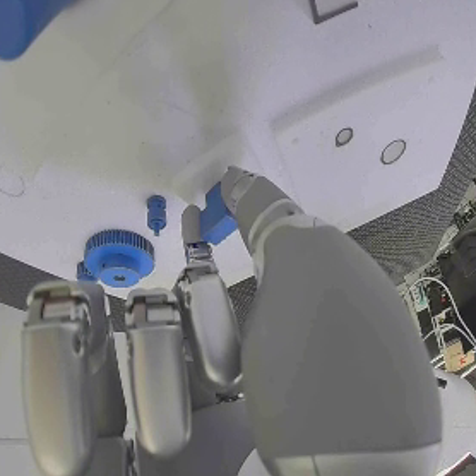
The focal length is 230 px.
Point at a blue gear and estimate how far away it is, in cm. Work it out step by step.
Pixel: (115, 255)
Edges: (119, 230), (119, 286)
Size in pixels = 286 - 230 = 56 px
True size ≈ 4.3 cm
Depth = focal length * true size / size in pixels = 230 * 4.3 / 56 = 17.7 cm
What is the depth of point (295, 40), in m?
0.09
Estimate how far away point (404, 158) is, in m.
0.16
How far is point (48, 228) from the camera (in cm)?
13.6
